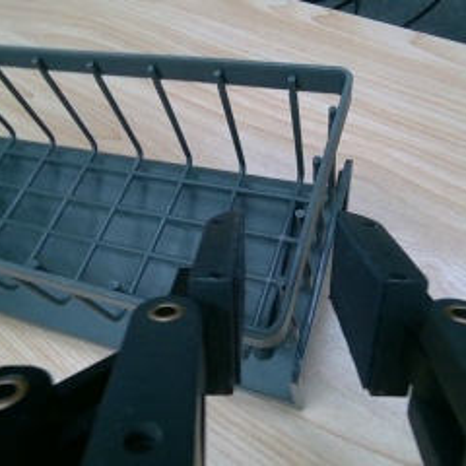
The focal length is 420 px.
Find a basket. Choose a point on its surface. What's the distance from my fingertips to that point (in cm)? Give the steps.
Where the fingertips would meet: pixel (289, 257), depth ≈ 11.2 cm
Basket: pixel (49, 164), depth ≈ 24.0 cm
Forward = object depth − fingertip depth = 24.0 − 11.2 = 12.8 cm
Right of the fingertips ≈ -12.6 cm
Down from the fingertips ≈ -4.6 cm
Distance = √(forward² + right² + down²) = √(12.8² + (-12.6)² + (-4.6)²) = 18.5 cm
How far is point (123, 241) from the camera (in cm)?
21.6
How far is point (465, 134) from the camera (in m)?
0.239
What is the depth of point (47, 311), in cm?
21.8
